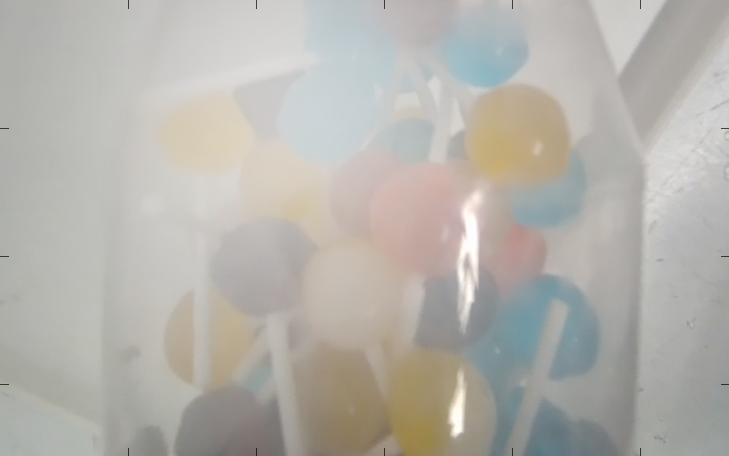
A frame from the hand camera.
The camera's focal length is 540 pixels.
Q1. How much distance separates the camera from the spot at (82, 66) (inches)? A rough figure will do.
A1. 5

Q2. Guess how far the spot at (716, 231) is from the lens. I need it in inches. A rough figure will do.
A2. 6

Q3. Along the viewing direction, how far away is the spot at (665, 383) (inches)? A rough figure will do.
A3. 7

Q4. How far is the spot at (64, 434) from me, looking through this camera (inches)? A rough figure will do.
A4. 8

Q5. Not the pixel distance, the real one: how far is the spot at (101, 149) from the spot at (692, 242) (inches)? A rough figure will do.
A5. 6

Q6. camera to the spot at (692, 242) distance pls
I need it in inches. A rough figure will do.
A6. 6

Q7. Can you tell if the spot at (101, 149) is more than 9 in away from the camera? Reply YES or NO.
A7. NO

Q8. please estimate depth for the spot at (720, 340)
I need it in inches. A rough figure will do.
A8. 6

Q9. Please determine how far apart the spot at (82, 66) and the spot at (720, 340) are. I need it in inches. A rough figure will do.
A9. 7

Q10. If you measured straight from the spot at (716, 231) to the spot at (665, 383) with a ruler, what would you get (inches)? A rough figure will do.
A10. 2

